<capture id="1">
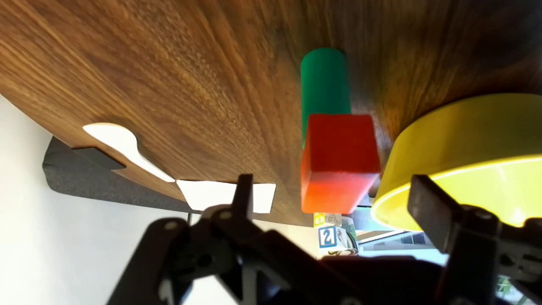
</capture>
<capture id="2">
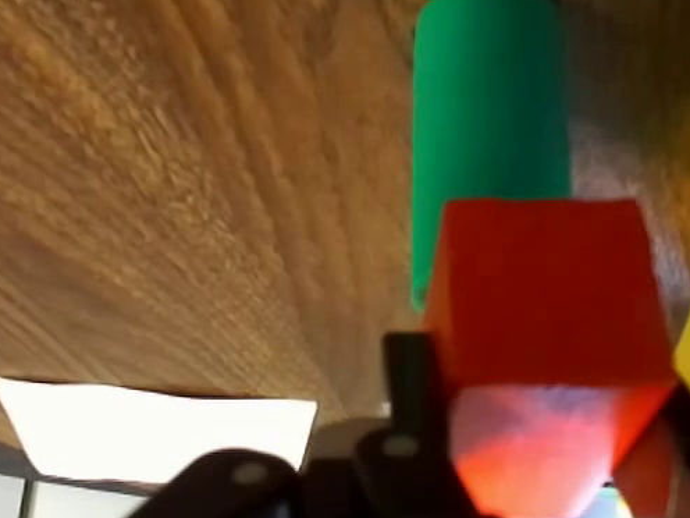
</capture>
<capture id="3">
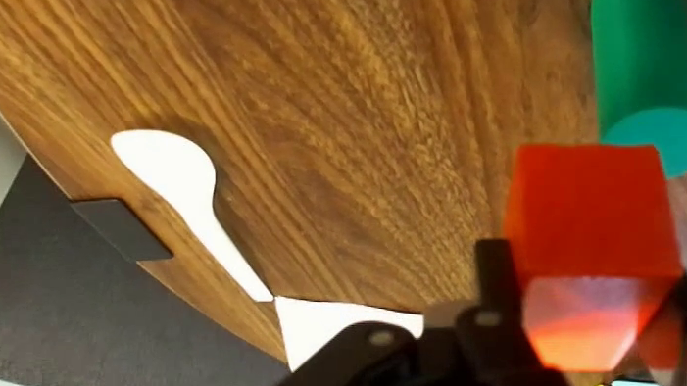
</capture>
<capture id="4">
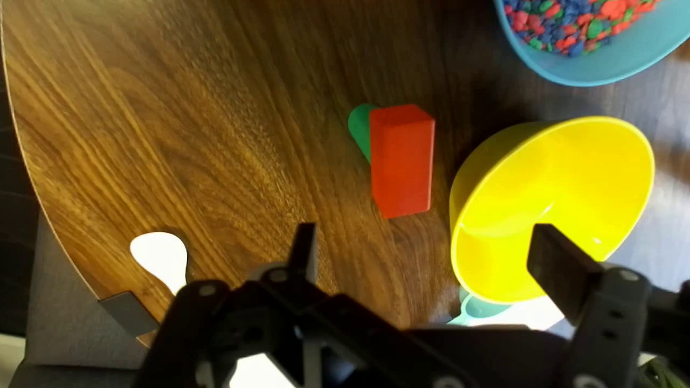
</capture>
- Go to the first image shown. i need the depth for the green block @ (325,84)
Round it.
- 0.17 m.
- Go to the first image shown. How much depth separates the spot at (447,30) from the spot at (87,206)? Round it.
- 1.35 m.
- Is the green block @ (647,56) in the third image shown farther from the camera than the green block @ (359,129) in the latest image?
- No.
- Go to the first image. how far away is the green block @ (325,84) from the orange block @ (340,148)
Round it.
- 0.05 m.
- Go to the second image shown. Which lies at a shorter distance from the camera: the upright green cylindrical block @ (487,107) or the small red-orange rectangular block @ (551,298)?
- The small red-orange rectangular block.
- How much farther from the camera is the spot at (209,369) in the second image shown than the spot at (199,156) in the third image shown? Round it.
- 0.07 m.
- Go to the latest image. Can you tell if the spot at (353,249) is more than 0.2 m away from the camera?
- Yes.
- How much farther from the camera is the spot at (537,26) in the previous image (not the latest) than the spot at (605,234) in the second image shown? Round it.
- 0.08 m.
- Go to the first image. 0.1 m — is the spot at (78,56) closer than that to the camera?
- No.
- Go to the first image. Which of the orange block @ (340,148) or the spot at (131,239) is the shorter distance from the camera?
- The orange block @ (340,148).
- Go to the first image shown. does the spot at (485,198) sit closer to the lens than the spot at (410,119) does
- No.
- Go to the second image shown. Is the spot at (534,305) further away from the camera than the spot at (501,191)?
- No.
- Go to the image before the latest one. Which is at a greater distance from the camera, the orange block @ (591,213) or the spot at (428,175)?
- The spot at (428,175).
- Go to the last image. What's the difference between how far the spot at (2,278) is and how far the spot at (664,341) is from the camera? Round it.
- 1.25 m.
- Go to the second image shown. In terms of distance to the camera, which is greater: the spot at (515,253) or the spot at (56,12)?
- The spot at (56,12).
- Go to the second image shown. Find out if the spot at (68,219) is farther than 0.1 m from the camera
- Yes.
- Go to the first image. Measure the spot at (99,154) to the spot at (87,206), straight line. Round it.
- 1.43 m.
